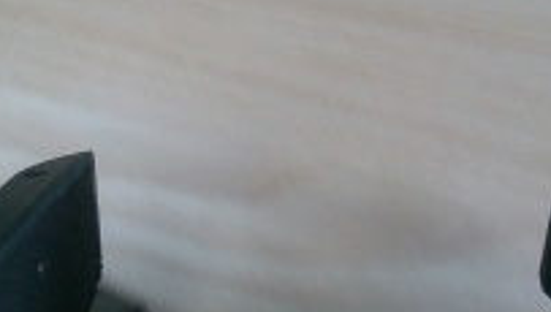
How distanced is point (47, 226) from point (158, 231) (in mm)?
73

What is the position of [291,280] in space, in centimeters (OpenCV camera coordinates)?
(0.4, 3.1, 14.5)

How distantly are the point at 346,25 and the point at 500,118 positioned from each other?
0.056m

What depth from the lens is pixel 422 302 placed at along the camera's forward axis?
0.143 m

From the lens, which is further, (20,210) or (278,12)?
(278,12)

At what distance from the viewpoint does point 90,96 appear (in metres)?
0.174

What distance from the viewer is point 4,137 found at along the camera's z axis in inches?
6.56

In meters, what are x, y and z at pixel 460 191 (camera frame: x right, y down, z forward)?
(0.049, 0.009, 0.159)

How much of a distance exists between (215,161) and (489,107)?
0.082 meters

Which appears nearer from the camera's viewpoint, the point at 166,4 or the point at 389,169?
the point at 389,169

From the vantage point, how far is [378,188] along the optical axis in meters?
0.159

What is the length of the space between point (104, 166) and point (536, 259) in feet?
0.379

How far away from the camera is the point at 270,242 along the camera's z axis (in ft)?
0.493

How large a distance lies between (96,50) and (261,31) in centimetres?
5.2

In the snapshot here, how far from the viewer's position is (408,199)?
6.20 inches

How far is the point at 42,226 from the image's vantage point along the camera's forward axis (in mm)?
78

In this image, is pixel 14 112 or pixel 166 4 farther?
pixel 166 4

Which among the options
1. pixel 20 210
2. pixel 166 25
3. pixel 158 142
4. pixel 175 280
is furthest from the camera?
pixel 166 25

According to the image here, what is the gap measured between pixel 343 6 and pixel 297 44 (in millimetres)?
23

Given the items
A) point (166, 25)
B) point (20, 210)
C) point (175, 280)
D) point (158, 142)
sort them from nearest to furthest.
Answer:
point (20, 210)
point (175, 280)
point (158, 142)
point (166, 25)

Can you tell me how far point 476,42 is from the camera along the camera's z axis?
0.617 ft

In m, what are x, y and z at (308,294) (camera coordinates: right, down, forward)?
(0.008, 0.034, 0.143)

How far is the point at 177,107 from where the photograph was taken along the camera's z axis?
0.173 metres
